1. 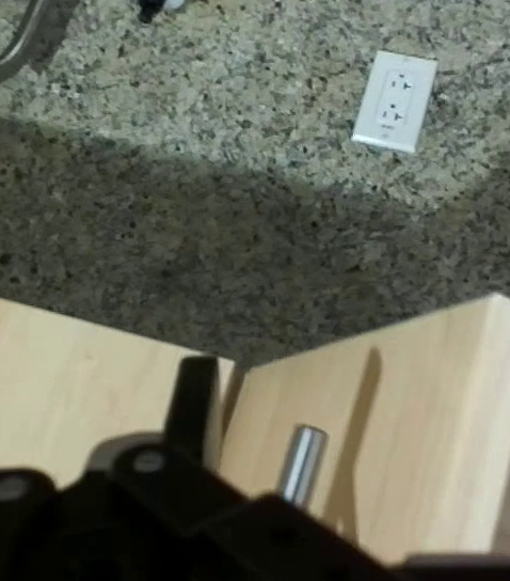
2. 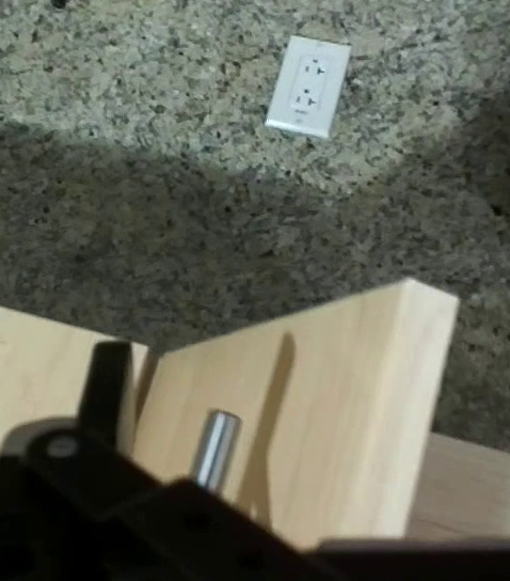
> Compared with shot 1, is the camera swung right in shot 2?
yes
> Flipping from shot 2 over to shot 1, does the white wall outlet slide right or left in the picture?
right
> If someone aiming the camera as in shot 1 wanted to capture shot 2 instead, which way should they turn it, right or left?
right
